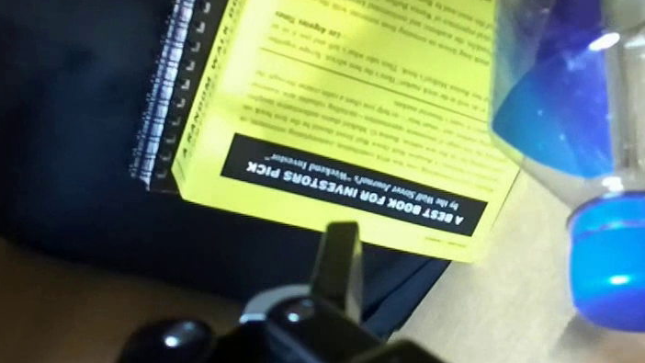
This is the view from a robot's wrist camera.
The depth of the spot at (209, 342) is eleven centimetres.
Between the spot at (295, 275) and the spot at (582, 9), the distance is twenty-four centimetres.
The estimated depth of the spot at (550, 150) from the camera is sixteen centimetres.
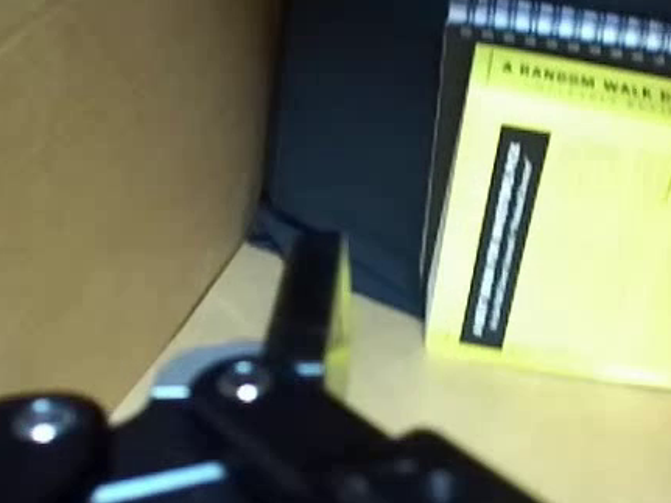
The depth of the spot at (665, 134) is forty-three centimetres.
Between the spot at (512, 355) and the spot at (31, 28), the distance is twenty-seven centimetres.
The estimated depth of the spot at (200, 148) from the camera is forty-seven centimetres.
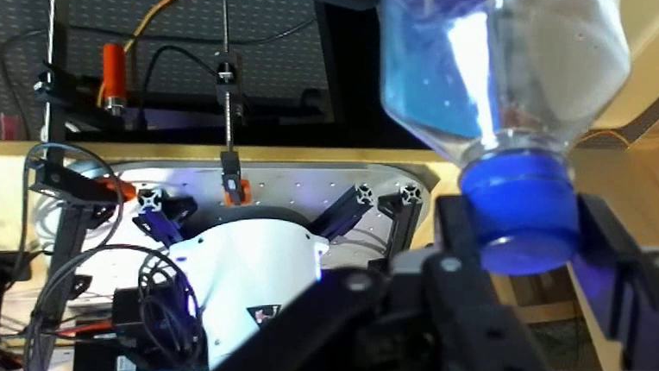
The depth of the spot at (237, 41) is one hundred sixty-one centimetres.
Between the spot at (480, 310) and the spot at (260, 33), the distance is one hundred fifty-six centimetres.
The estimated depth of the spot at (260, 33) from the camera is one hundred fifty-nine centimetres.
